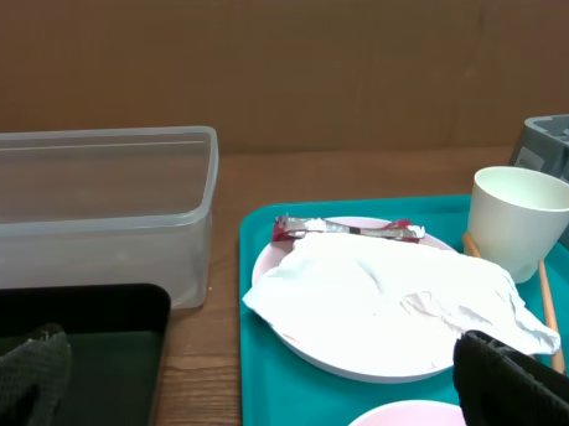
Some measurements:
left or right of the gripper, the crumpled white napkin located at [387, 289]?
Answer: Right.
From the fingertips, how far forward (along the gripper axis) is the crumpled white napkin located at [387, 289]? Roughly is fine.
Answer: 0.17 m.
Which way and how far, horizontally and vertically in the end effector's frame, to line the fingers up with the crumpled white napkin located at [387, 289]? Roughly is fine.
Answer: Right: 0.09 m / down: 0.11 m.
